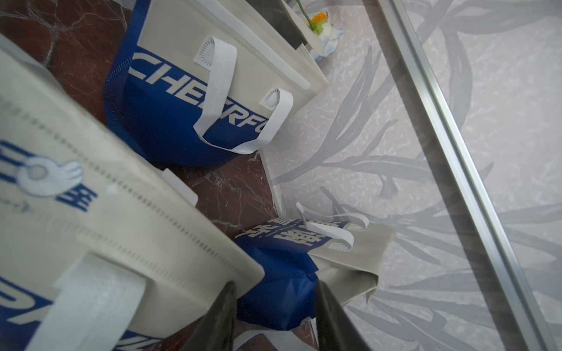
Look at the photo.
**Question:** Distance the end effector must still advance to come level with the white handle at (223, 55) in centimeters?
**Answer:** 15.2 cm

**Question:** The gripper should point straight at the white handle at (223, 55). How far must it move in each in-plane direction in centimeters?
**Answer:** left by 5.0 cm / up by 10.0 cm

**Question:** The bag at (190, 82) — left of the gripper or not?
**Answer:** yes

